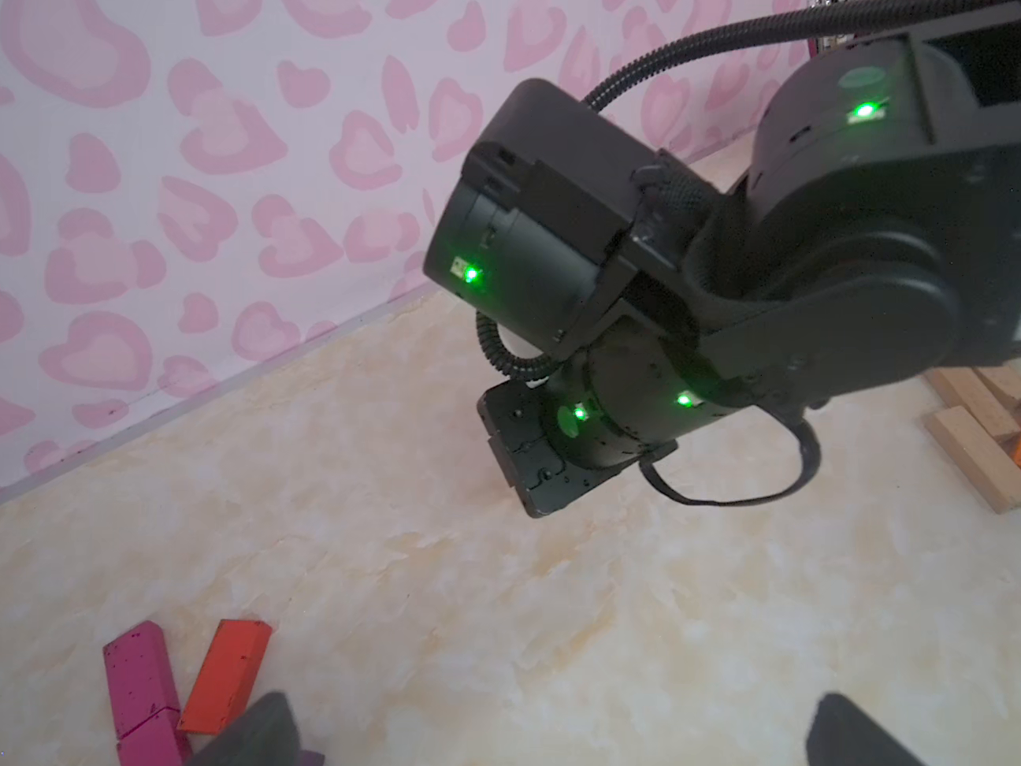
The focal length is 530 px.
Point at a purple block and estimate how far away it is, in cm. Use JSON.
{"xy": [139, 676], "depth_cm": 32.6}
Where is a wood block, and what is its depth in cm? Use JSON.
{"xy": [1001, 483], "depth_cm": 35.6}
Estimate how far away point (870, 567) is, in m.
0.344
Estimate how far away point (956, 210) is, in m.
0.105
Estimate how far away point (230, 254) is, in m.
0.451
